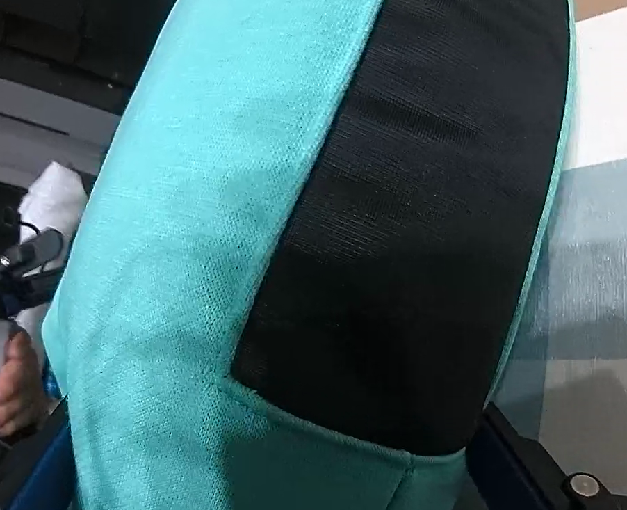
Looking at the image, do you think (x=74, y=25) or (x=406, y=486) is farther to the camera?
(x=74, y=25)

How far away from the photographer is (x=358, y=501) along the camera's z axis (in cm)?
8.3

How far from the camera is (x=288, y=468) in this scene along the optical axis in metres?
0.08

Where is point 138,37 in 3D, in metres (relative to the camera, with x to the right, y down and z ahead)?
(-1.021, -1.314, 2.186)

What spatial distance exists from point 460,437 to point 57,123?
3527 mm

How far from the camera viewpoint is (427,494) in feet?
0.30

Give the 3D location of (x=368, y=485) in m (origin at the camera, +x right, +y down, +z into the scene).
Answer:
(0.013, 0.050, 0.084)

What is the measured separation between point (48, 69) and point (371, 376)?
3413 mm

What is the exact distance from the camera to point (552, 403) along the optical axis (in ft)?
0.38

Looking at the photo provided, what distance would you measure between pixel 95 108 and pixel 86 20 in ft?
3.69

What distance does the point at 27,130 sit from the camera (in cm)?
265.6

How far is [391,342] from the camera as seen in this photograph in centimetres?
9.7

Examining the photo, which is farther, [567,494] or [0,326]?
[0,326]

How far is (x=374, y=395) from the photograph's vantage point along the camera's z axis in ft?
0.31

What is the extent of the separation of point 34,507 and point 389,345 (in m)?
0.09

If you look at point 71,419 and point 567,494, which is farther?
point 71,419

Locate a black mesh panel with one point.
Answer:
(427, 169)

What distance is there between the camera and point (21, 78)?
238.2 centimetres
